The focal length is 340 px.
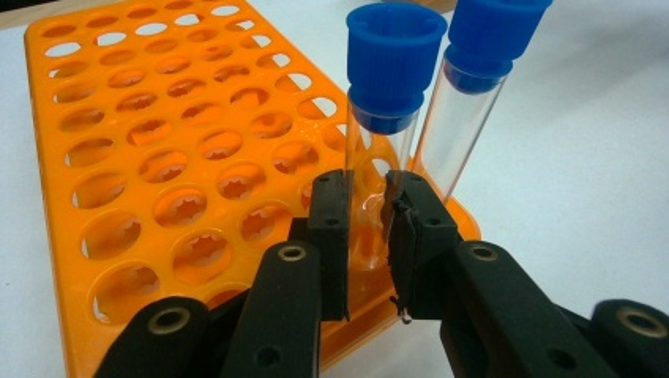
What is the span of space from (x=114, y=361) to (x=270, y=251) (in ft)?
0.104

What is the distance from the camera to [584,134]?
8.44 inches

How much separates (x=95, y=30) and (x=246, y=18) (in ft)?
0.280

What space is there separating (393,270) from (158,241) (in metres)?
0.075

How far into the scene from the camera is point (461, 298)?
0.068 m

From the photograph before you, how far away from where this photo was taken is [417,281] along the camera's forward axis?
0.077m

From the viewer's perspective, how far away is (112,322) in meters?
0.094

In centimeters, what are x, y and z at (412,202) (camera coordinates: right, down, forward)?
(1.8, 0.3, 8.0)

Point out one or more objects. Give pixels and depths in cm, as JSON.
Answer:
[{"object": "blue-capped tube", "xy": [387, 118], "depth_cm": 5.6}]

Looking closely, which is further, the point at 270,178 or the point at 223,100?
the point at 223,100

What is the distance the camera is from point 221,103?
0.504 ft

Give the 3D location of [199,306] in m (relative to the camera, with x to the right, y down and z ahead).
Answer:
(-0.024, 0.021, 0.062)

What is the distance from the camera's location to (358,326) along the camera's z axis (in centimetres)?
8.6

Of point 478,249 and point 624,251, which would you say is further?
point 624,251

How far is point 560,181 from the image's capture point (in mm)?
190

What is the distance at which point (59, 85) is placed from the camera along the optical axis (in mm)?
161

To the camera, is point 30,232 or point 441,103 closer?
point 441,103

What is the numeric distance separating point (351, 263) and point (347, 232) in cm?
1.8
